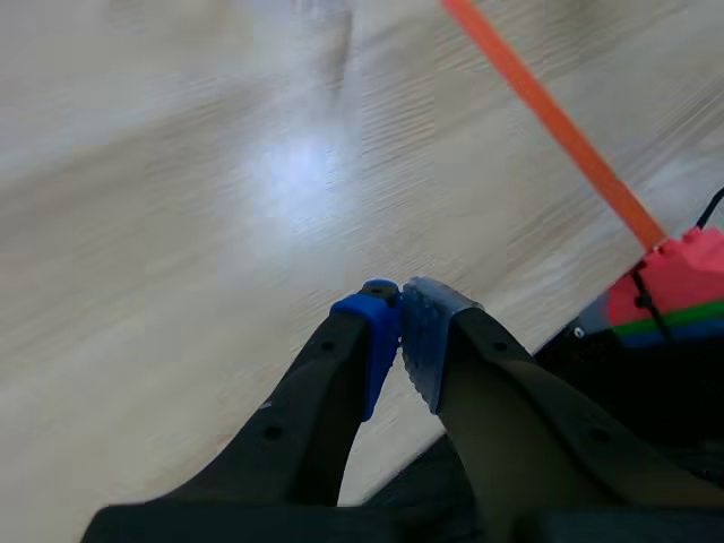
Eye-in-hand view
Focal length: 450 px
depth order the spot at pixel column 332, row 479 vs the spot at pixel column 257, row 484 - farther	the spot at pixel column 332, row 479
closer: the spot at pixel column 584, row 82 or the spot at pixel column 441, row 270	the spot at pixel column 441, row 270
camera-to-spot at pixel column 33, row 480 distance	6.6 in
line length the spot at pixel column 584, row 82 to the spot at pixel column 33, row 480	14.4 in
measured depth of the spot at pixel column 148, row 181	8.3 in
the spot at pixel column 602, row 472 camera range	2.4 in
